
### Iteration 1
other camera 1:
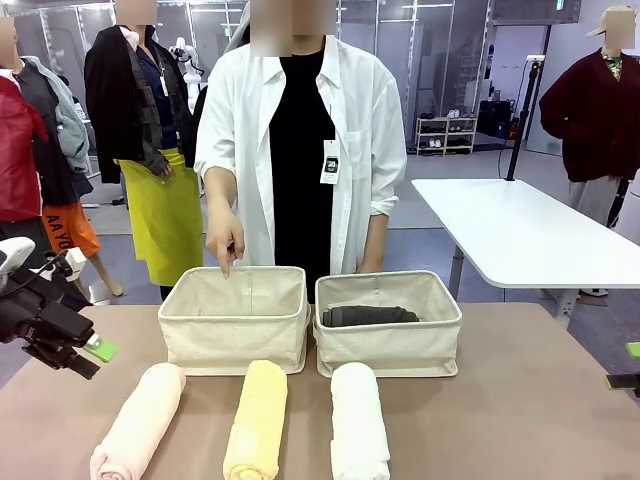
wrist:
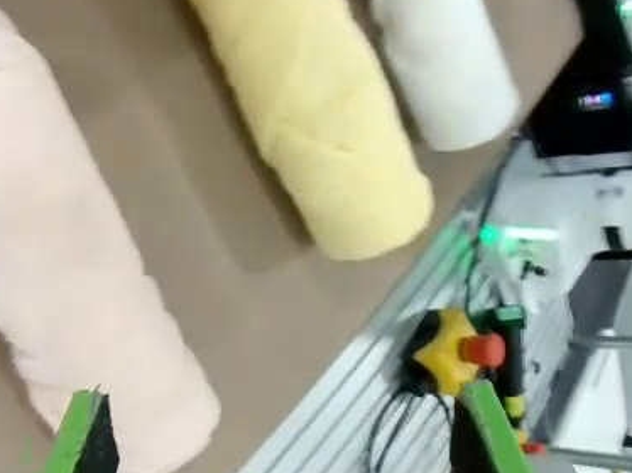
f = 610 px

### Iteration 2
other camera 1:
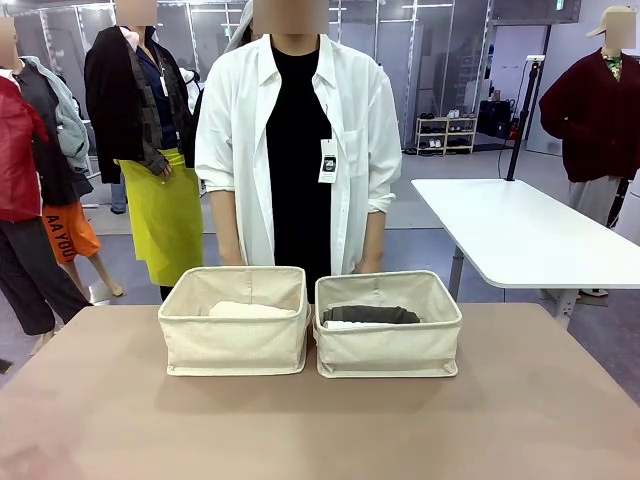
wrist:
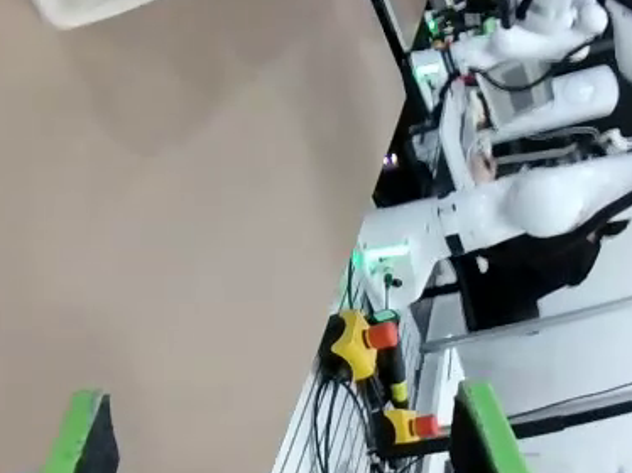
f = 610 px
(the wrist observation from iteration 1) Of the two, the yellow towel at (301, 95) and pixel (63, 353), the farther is the yellow towel at (301, 95).
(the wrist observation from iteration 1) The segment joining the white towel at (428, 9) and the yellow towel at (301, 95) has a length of 15.8 cm.
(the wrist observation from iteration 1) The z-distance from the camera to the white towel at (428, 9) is 42.4 cm.
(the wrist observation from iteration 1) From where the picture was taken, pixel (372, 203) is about 35.4 cm away.
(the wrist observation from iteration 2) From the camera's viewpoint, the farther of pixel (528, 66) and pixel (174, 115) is pixel (528, 66).
